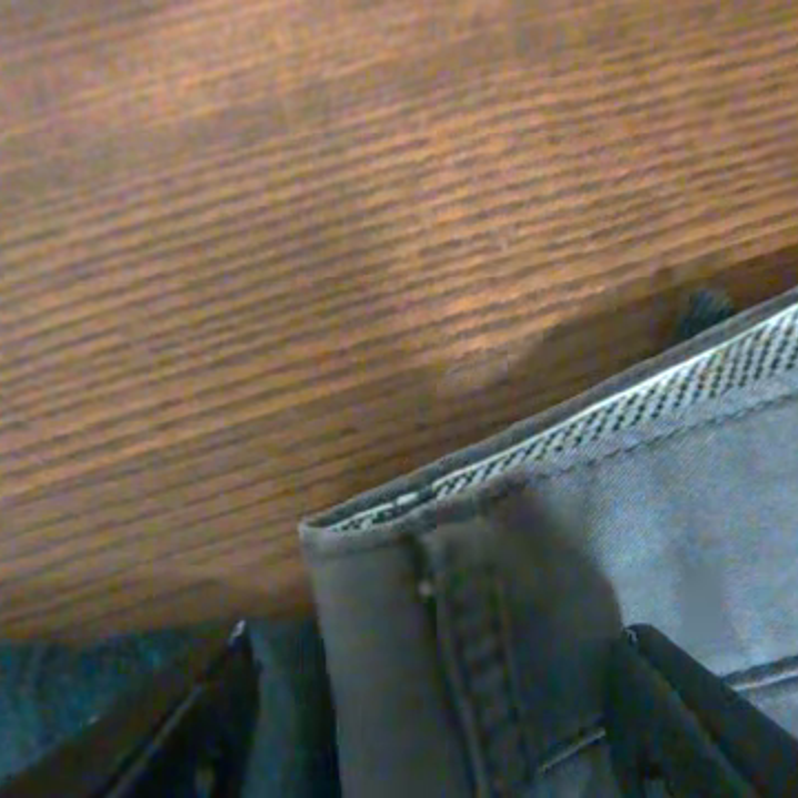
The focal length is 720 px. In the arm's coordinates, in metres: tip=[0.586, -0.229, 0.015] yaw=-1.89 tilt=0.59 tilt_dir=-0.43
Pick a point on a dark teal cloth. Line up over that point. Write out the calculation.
Dark teal cloth: pixel (18, 699)
Where the gripper would land: (427, 658)
Offset right in the picture ≈ -0.057 m
Offset up in the picture ≈ -0.007 m
Picture right, in the arm's axes = (cos(yaw), sin(yaw)) = (cos(-1.89), sin(-1.89)) = (-0.314, -0.949)
Picture up, in the arm's axes = (-sin(yaw), cos(yaw)) = (0.949, -0.314)
Move = offset right × picture right + offset up × picture up = -0.057 × (-0.314, -0.949) + (-0.007) × (0.949, -0.314) = (0.011, 0.056) m
New position = tip + move = (0.586, -0.229) + (0.011, 0.056) = (0.597, -0.173) m
Distance to move = √(0.011² + 0.056²) = 0.057 m
Lined up before the move (within 0.02 m)? 0.057 ≥ 0.02, so no
